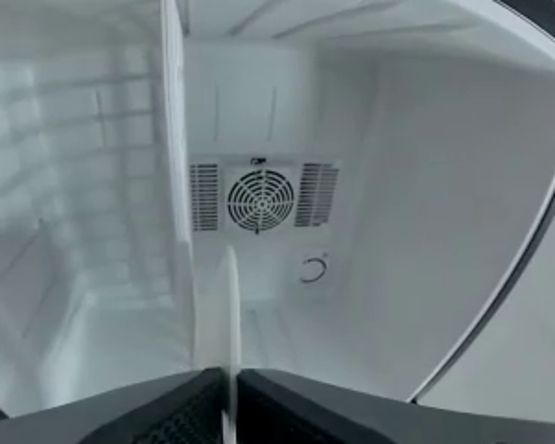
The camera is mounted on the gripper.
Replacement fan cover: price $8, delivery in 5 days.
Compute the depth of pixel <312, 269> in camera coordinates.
around 0.416 meters

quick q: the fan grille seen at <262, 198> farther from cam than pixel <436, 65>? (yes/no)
yes

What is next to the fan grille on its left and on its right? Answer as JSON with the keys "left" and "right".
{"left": "slotted vent", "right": "slotted vent"}

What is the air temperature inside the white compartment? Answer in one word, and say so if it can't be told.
Unknowable

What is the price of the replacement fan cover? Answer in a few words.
It costs $8.

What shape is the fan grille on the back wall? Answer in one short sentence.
The fan grille is round.

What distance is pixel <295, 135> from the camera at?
around 0.305 meters

